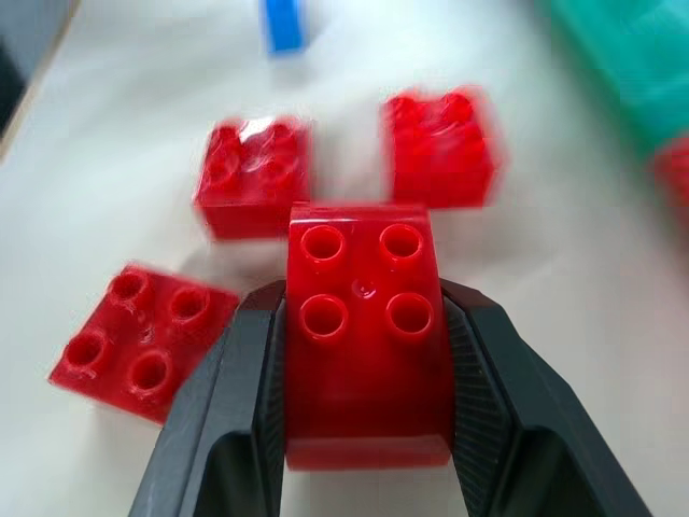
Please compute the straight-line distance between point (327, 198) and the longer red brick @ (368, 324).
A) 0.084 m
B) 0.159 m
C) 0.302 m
A)
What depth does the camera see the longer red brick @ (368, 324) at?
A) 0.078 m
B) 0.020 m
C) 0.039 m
A)
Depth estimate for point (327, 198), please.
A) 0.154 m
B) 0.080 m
A)
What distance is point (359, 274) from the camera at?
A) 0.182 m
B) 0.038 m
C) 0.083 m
C)
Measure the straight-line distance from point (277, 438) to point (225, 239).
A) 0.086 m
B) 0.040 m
A)
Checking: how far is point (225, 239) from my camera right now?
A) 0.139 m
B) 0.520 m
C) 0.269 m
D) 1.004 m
A)
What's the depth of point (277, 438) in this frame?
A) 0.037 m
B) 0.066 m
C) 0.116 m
B)
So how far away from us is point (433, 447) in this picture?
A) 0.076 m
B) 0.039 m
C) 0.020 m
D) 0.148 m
A)
